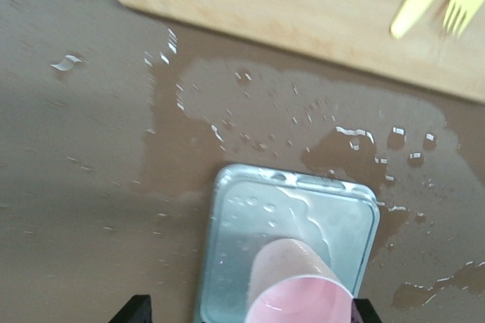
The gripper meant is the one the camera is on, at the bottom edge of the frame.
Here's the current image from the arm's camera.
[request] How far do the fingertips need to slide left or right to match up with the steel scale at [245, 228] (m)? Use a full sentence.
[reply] I need to move sideways to line up with the steel scale at [245, 228], and the move is 0.013 metres to the left.
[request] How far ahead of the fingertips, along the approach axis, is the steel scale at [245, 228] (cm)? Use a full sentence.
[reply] Projected onto the approach axis, the distance from the fingertips to the steel scale at [245, 228] comes to 12.4 centimetres.
